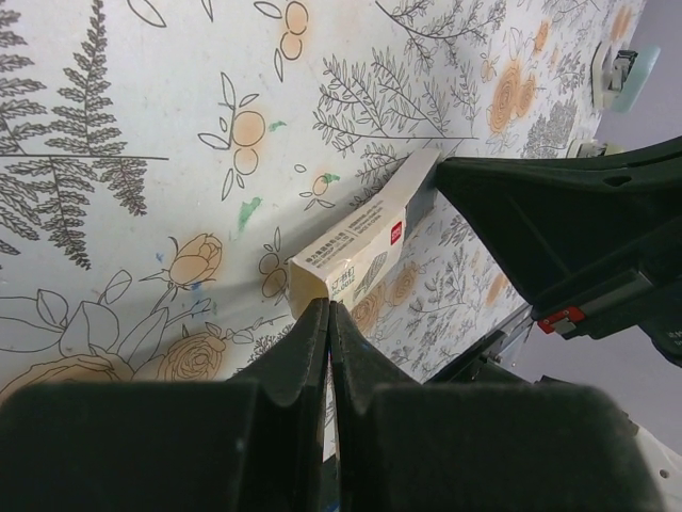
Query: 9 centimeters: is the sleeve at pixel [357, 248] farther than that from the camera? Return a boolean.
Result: true
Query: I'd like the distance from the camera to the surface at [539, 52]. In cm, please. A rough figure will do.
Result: 29 centimeters
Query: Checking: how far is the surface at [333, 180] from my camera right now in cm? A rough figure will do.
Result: 17 centimeters
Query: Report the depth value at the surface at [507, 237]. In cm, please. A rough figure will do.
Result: 20 centimeters
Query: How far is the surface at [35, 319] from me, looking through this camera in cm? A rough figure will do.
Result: 10 centimeters
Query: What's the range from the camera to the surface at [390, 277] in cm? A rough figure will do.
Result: 24 centimeters
